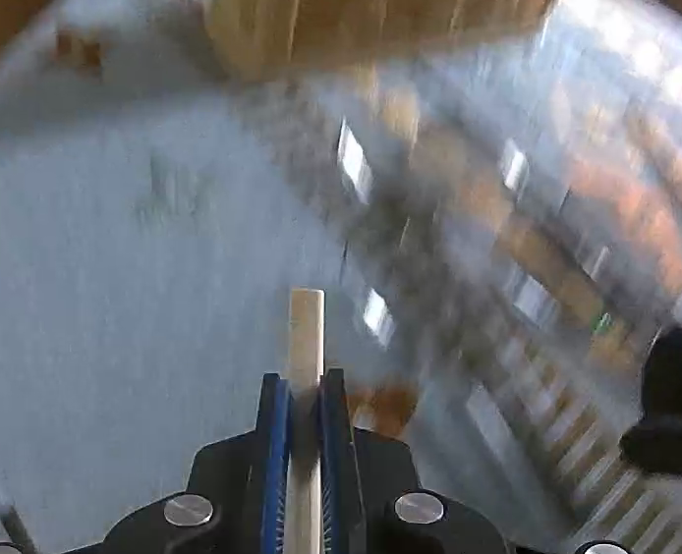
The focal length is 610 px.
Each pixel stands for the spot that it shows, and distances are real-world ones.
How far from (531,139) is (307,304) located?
0.17m

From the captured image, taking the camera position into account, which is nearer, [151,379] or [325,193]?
[151,379]

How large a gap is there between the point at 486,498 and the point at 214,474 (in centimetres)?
11.4

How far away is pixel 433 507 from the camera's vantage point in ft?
0.26

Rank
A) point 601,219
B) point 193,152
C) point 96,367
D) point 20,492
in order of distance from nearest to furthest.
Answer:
point 20,492, point 96,367, point 193,152, point 601,219

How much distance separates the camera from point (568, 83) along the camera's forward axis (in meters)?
0.30

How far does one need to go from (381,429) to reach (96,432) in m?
0.09

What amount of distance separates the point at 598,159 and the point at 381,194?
118 mm

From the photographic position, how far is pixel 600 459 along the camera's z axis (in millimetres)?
188

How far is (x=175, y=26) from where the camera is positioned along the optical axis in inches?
10.28

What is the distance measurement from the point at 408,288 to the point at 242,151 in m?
0.08

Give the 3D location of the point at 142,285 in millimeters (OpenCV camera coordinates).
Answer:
(-65, 3, 191)

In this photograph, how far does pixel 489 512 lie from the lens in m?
0.17

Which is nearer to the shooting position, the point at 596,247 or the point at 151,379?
the point at 151,379

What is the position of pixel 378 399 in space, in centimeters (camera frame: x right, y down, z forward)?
(1.2, 3.8, 18.6)

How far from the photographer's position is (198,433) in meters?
0.17

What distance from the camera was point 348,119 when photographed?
0.25 m

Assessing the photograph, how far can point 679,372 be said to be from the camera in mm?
145

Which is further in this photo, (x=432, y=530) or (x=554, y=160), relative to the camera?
(x=554, y=160)

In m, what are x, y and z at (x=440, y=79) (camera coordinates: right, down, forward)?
(0.048, -0.093, 0.274)

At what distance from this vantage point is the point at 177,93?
0.24 m

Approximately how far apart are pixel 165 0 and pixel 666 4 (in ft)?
2.01

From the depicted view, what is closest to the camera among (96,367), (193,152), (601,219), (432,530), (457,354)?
(432,530)
